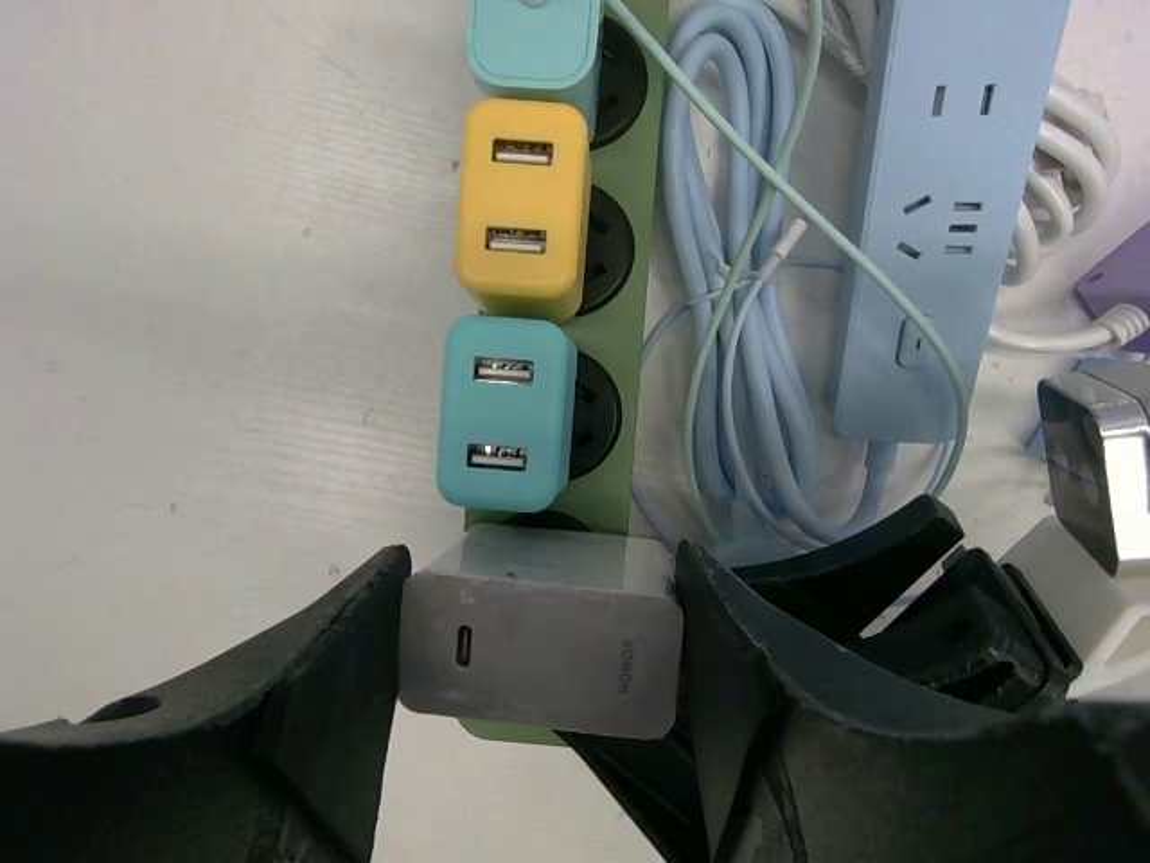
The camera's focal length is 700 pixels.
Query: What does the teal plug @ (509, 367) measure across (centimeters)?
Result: Roughly 2.7cm.
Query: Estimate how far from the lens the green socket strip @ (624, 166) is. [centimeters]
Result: Approximately 17.8cm.
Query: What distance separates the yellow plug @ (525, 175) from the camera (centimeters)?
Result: 14.0cm.
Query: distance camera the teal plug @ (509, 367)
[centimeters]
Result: The depth is 14.2cm.
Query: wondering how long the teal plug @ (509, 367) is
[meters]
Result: Best guess, 0.039m.
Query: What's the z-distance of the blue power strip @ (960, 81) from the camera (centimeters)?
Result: Maybe 18.8cm.
